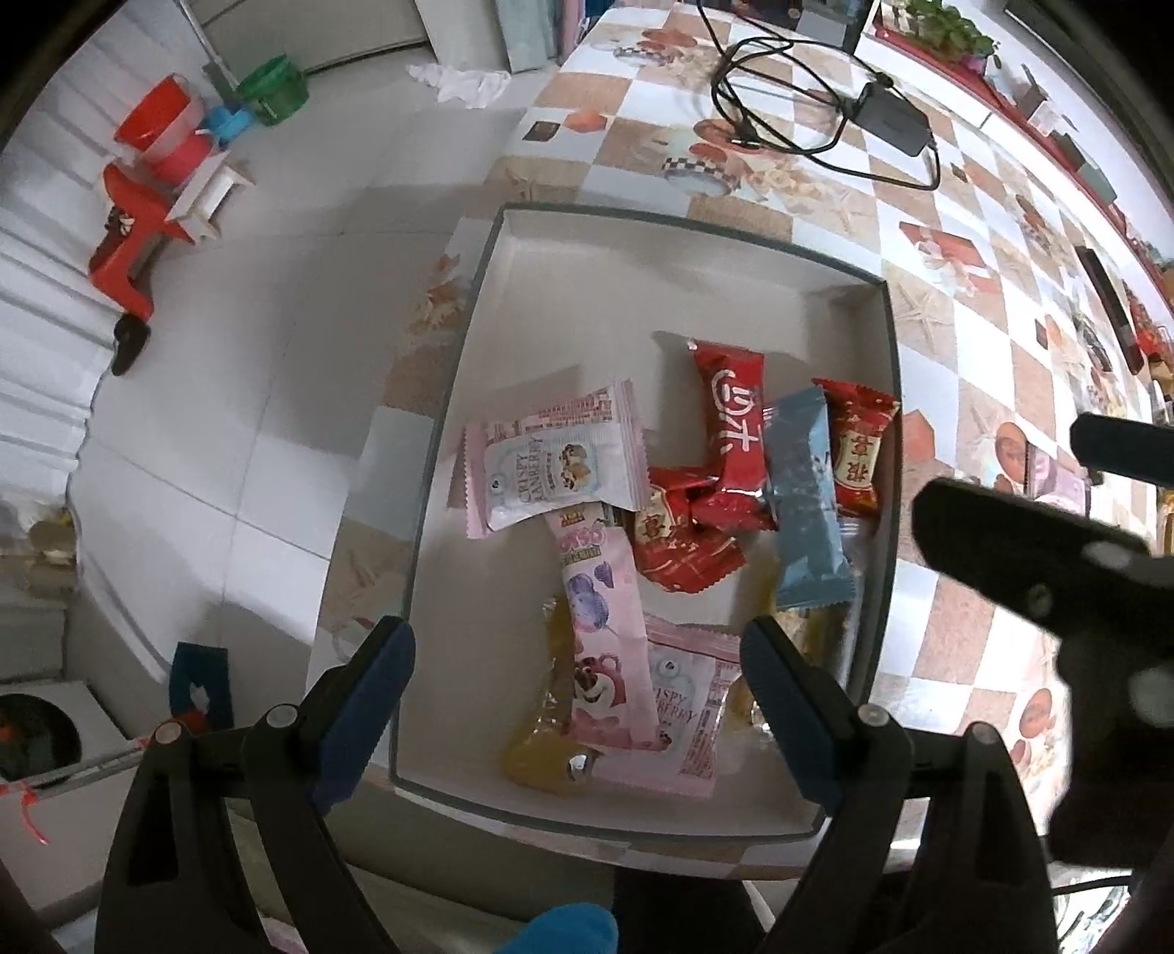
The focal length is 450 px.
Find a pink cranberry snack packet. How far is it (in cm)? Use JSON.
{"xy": [577, 452], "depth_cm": 17.5}
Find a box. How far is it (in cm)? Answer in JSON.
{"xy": [585, 299], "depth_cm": 20.8}
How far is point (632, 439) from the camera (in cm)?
17.6
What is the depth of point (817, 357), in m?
0.200
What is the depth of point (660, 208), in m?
0.214
